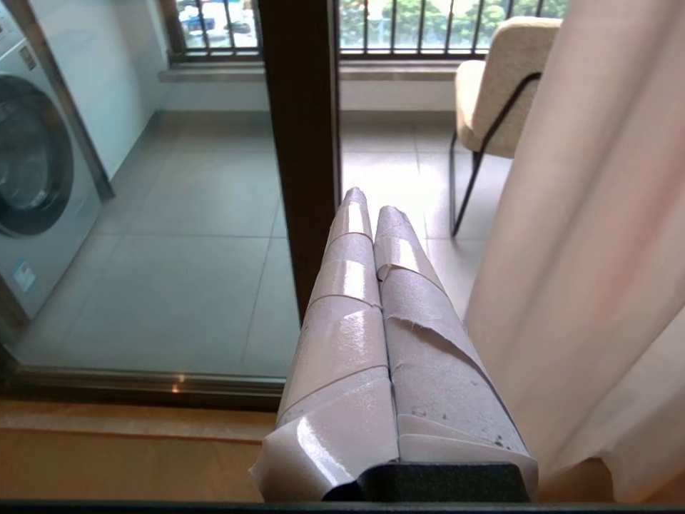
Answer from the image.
Q: Next: the spot at pixel (150, 491) or the spot at pixel (493, 145), which is closer to the camera?
A: spot at pixel (150, 491)
Q: Looking at this photo, would you say the spot at pixel (237, 288) is nearer to the camera than the spot at pixel (104, 397)? (Y/N)
A: Y
Q: So how much further back is the spot at pixel (378, 116) than the beige chair at (503, 79), then (feet)? Number only.
A: 3.5
Q: Is the spot at pixel (188, 420) less than 1.9 ft out from the lens? (Y/N)
A: N
Q: Report the depth value at the spot at pixel (201, 425). Measure in feet. Number only.
A: 4.0
